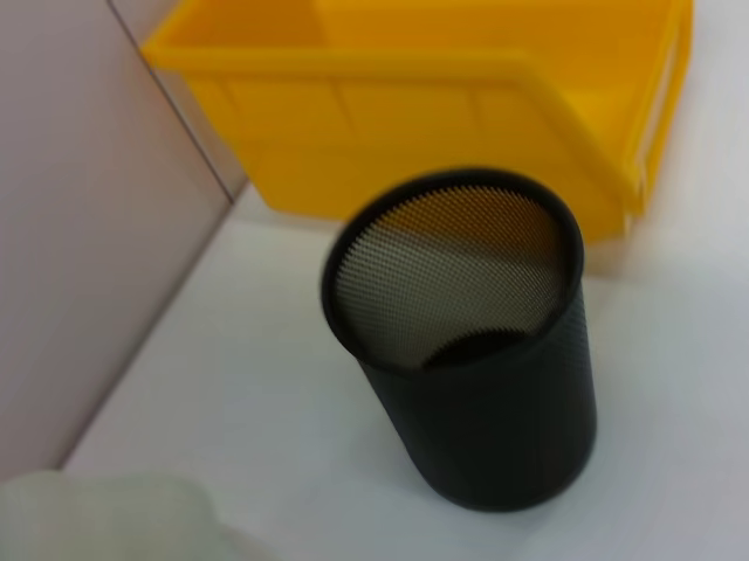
the trash can located at (453, 291) length - 12.6 cm
the trash can located at (453, 291) depth value - 29.0 cm
camera-to-yellow bin located at (339, 99) distance - 30.4 cm
